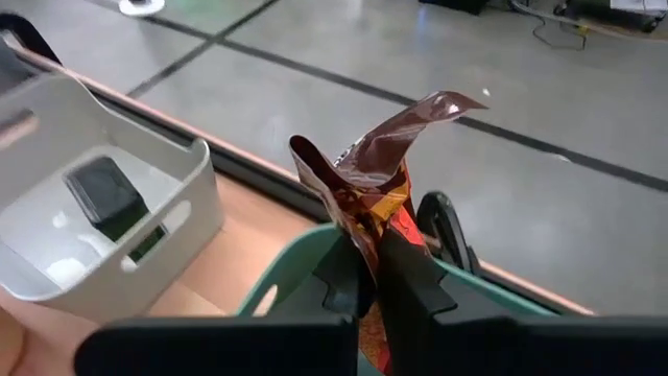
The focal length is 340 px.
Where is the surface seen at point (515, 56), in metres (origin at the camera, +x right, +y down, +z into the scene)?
(1.105, -0.788, 2.032)

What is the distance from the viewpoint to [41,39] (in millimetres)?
508

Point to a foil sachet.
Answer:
(367, 168)

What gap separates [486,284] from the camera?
0.188 metres

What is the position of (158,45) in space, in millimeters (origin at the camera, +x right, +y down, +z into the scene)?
(-1092, -888, 2105)

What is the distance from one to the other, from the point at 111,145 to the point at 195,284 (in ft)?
0.634

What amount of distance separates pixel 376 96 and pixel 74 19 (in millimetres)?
2179

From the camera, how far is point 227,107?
1745mm

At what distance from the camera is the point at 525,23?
2.282 m

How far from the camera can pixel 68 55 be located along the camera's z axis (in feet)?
6.696

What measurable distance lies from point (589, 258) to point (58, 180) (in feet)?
5.097

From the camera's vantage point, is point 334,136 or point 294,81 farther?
point 294,81

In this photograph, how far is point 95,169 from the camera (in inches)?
8.95

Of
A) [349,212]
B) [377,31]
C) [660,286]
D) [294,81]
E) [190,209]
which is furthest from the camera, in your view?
[377,31]

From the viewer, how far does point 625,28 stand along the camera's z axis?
88.49 inches

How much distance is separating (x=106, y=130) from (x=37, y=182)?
0.257ft

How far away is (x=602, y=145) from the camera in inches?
62.77

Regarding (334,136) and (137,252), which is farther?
(334,136)
